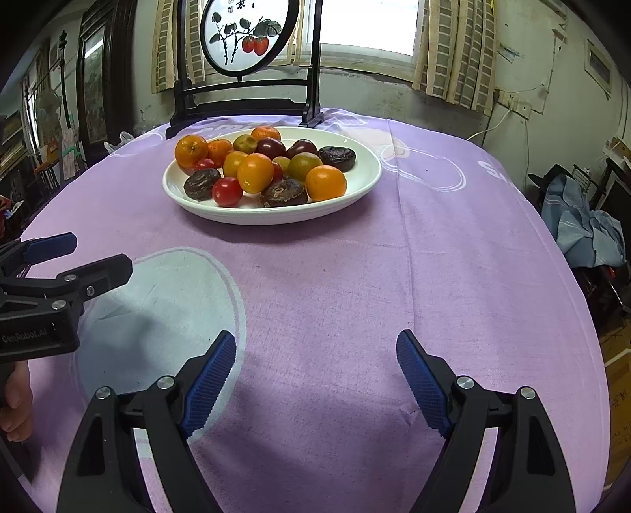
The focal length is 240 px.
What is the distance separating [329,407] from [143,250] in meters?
0.210

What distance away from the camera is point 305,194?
211 millimetres

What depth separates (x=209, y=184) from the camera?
0.727 ft

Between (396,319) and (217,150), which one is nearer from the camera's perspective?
(396,319)

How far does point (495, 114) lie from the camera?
0.692 meters

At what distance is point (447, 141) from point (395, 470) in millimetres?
578

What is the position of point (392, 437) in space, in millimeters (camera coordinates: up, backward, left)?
(-92, -105, -42)

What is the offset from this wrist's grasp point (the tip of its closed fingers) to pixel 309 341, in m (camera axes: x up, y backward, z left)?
(-0.009, -0.016, 0.006)

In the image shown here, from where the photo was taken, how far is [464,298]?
168mm

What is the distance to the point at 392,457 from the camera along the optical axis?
0.315ft

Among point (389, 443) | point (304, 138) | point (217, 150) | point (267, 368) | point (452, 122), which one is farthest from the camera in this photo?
point (452, 122)

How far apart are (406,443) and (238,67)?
2.097 ft

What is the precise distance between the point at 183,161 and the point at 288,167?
0.136 metres

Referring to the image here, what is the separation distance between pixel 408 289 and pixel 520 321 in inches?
4.37

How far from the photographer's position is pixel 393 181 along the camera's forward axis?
285mm

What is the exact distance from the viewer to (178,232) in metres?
0.208

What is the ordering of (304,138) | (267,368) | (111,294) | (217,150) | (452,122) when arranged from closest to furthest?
(267,368), (111,294), (217,150), (304,138), (452,122)

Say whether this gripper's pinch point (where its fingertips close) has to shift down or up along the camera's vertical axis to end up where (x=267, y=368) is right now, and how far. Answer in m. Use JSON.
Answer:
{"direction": "down", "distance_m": 0.022}

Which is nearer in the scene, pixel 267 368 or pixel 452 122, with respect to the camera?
pixel 267 368

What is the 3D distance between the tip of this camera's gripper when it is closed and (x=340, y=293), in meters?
0.050

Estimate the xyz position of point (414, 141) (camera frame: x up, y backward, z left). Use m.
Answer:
(0.250, -0.403, -0.191)

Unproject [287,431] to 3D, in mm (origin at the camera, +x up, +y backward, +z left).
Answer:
(-85, -107, 15)

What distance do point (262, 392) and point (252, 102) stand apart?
21.89 inches

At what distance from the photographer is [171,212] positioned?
229 millimetres

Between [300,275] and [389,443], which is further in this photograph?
[300,275]

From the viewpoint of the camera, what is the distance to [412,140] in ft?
1.330

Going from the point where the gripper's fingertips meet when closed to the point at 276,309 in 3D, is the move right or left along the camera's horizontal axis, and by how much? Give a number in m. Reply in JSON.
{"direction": "left", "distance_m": 0.028}
